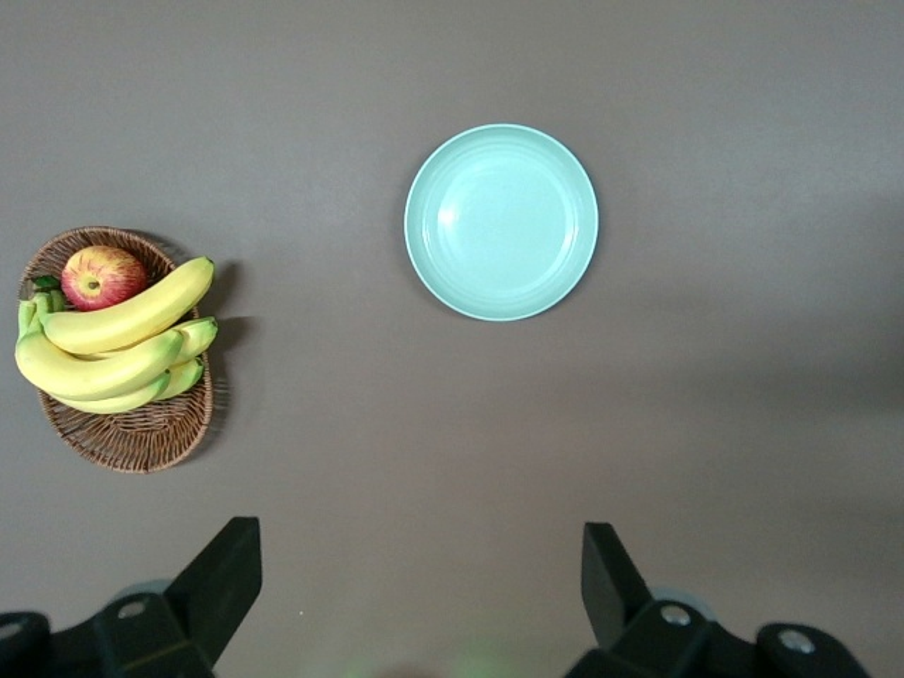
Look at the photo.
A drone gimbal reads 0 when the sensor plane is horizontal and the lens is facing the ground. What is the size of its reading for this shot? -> 11 degrees
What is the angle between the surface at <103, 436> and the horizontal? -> 34 degrees
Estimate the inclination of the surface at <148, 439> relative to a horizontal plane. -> 22 degrees
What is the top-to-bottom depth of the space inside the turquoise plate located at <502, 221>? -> 1.4 centimeters
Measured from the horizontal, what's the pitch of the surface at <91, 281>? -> 8 degrees
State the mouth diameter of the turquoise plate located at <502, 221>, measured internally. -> 18.6 centimeters
